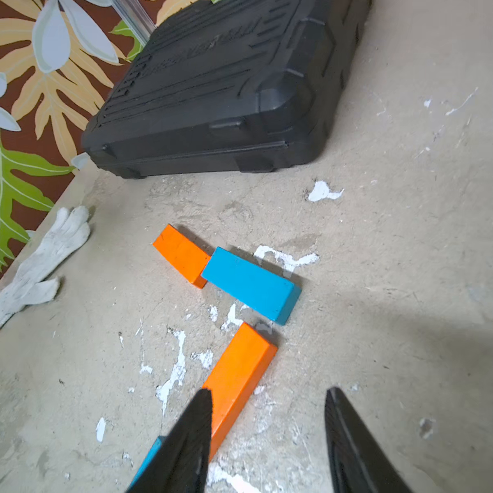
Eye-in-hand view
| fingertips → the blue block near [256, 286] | 0.121 m |
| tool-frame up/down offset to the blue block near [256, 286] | 0.033 m down |
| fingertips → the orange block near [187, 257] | 0.193 m |
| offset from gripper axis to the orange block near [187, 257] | 0.077 m to the left, 0.041 m down |
